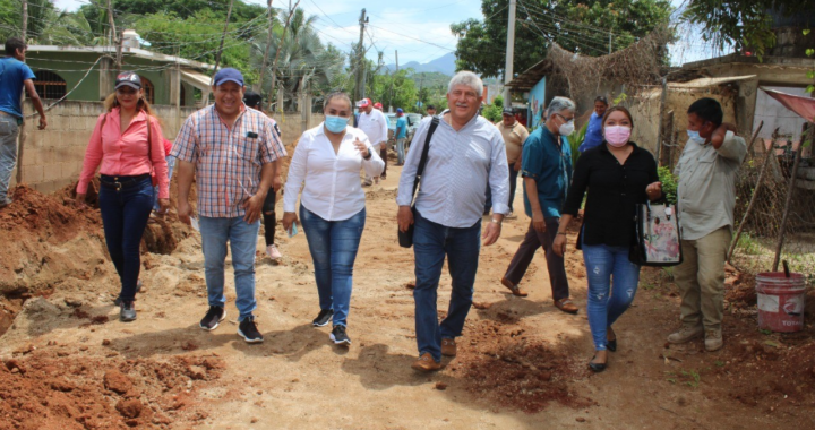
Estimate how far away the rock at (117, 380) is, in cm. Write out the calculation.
Endpoints: (104, 373), (130, 390)
Physical span: about 17.8 cm
Span in the image = sqrt((130 - 104)^2 + (390 - 373)^2) = 31 px
Focal length: about 680 px
Depth = focal length * physical span / span in the image = 680 * 17.8 / 31 = 390.5 cm
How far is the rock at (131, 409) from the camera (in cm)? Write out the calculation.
Endpoints: (115, 407), (143, 407)
Physical span: about 15.4 cm
Span in the image = 143 - 115 = 28 px
Depth = focal length * physical span / span in the image = 680 * 15.4 / 28 = 374.0 cm
